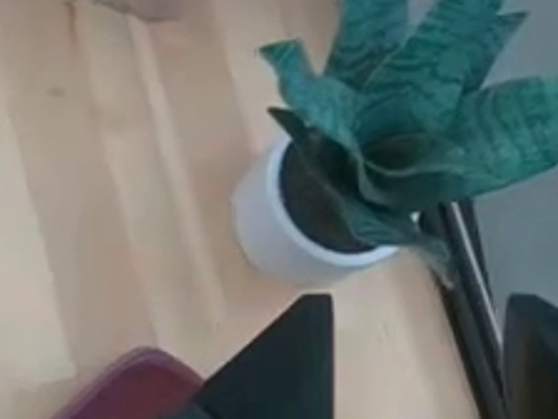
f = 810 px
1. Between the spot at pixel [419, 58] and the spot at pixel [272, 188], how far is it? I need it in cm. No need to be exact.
Estimated: 12 cm.
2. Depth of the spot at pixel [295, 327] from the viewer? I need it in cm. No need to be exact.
It's about 9 cm away.
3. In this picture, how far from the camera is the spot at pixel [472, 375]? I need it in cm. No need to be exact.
Around 54 cm.
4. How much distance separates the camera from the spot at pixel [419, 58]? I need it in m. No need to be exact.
Roughly 0.36 m from the viewpoint.
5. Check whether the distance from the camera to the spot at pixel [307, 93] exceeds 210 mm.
Yep.
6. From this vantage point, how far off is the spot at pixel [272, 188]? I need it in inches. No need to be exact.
Roughly 18 in.
